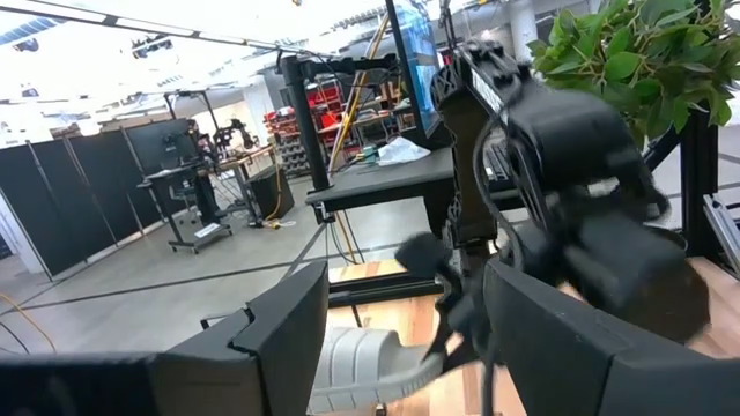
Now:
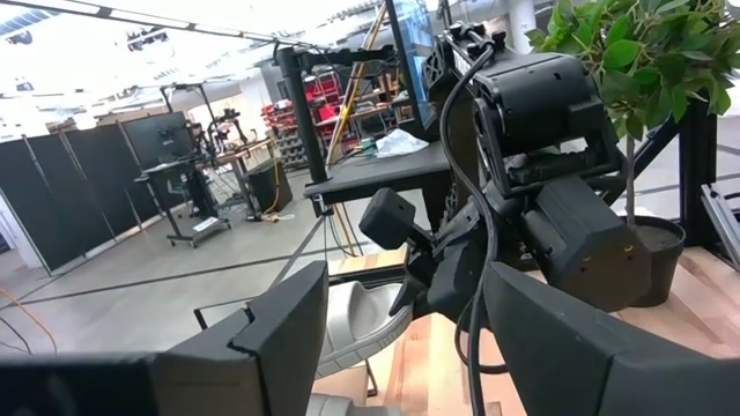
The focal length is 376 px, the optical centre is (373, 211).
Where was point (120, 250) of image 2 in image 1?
[122, 255]
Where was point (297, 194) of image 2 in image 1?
[299, 201]
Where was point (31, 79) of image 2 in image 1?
[37, 85]
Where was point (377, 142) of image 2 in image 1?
[379, 150]
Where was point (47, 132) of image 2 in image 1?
[51, 137]
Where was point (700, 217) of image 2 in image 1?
[702, 227]
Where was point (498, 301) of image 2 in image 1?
on the gripper
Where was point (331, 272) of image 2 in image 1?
[332, 278]
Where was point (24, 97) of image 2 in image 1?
[29, 103]
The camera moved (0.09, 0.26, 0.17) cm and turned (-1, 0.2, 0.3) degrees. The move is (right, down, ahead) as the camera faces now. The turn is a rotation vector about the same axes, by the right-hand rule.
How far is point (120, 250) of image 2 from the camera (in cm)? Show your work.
Match in image 1: (122, 255)
Lens distortion: small
Without the rotation = (122, 255) rotated by (1, -0.2, -0.3) degrees = (121, 250)
Parallax in x = 121 - 120 = 1 px, too small to triangulate
Estimated depth ~ 498.1 cm
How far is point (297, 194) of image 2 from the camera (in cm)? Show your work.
Match in image 1: (299, 201)
Lens distortion: small
Without the rotation = (299, 201) rotated by (1, -0.2, -0.3) degrees = (298, 195)
Parallax in x = 298 - 297 = 1 px, too small to triangulate
Estimated depth ~ 485.4 cm
